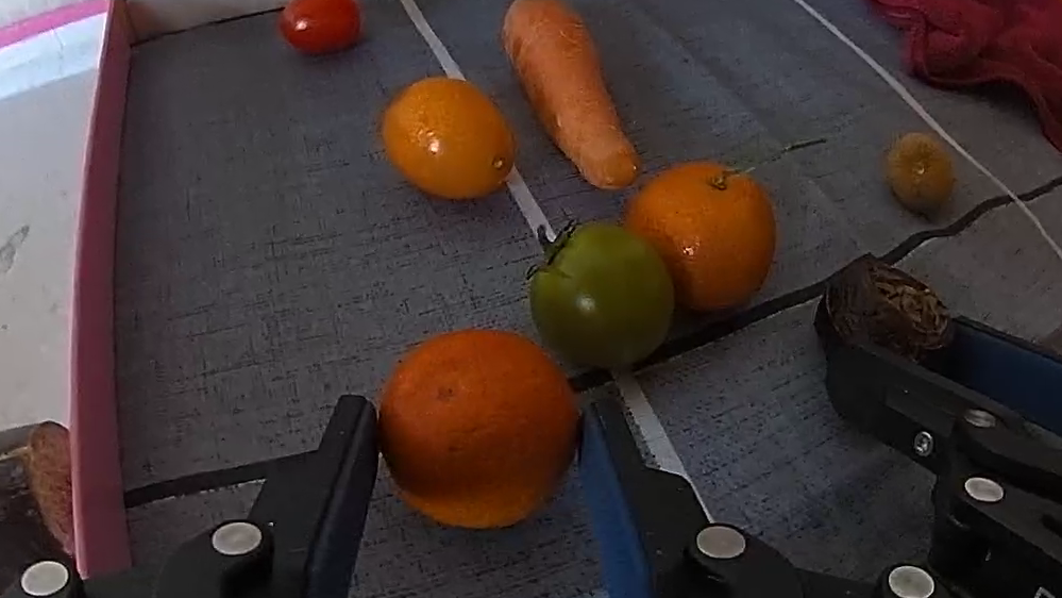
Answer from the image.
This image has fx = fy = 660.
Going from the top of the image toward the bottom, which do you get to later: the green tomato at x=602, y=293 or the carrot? the green tomato
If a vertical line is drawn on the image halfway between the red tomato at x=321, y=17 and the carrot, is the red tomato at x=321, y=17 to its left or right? left
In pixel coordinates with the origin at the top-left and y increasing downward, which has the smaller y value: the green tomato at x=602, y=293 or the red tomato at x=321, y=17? the red tomato
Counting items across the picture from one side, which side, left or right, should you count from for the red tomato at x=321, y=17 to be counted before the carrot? left
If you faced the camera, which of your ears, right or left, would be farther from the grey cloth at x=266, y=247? left
